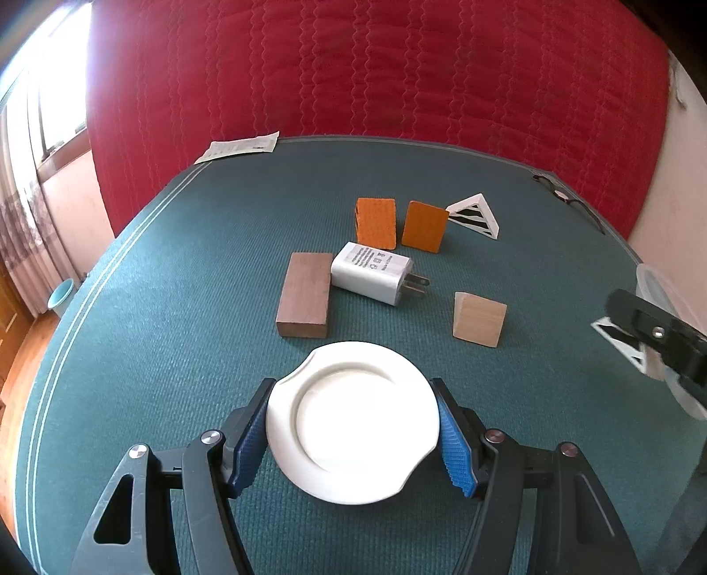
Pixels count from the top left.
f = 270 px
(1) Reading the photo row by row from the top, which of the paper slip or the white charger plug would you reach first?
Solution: the paper slip
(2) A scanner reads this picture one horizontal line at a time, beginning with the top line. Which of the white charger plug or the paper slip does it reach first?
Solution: the paper slip
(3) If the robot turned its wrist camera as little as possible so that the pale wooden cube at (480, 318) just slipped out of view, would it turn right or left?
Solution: left
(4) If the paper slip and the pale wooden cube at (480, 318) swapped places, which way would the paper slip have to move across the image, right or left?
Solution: right
